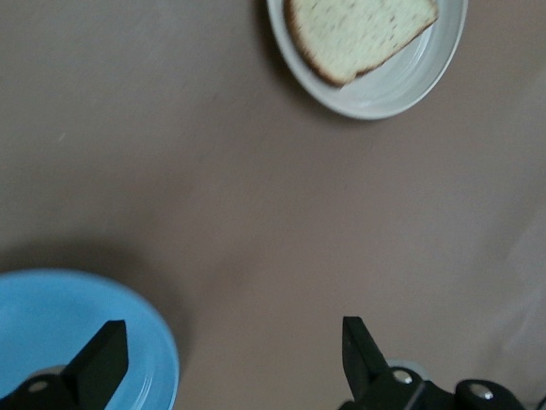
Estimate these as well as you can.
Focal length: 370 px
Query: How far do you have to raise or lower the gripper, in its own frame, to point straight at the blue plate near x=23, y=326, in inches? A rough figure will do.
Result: Down: 2 in
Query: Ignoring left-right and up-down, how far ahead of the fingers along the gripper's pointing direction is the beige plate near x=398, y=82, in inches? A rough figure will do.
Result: 7 in
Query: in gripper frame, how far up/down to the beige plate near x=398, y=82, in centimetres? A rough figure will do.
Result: Up: 14 cm
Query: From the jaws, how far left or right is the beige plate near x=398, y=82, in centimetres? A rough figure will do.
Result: Right: 14 cm
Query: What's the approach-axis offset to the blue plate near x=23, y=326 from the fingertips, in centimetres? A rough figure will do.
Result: 9 cm
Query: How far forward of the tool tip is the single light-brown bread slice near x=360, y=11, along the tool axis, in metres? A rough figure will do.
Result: 0.15 m
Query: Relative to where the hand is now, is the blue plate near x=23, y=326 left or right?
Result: Left
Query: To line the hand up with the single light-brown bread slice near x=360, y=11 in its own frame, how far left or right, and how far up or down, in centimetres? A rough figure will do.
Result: Right: 9 cm and up: 20 cm
